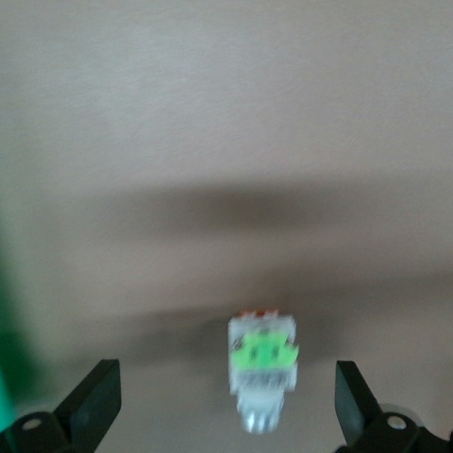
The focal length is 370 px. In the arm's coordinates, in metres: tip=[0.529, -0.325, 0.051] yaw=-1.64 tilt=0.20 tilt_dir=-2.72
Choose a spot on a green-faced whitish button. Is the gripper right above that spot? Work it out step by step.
Green-faced whitish button: at (264, 369)
Going straight down, the gripper lands at: (225, 308)
Gap right in the picture ≈ 0.021 m
Gap up in the picture ≈ -0.029 m
Picture right, in the arm's axes = (cos(yaw), sin(yaw)) = (cos(-1.64), sin(-1.64)) = (-0.069, -0.998)
Picture up, in the arm's axes = (-sin(yaw), cos(yaw)) = (0.998, -0.069)
Move = gap right × picture right + gap up × picture up = 0.021 × (-0.069, -0.998) + (-0.029) × (0.998, -0.069) = (-0.030, -0.019) m
New position = tip + move = (0.529, -0.325) + (-0.030, -0.019) = (0.499, -0.344) m
Distance to move = √((-0.030)² + (-0.019)²) = 0.036 m
Lined up (within 0.02 m)? 0.036 ≥ 0.02, so no
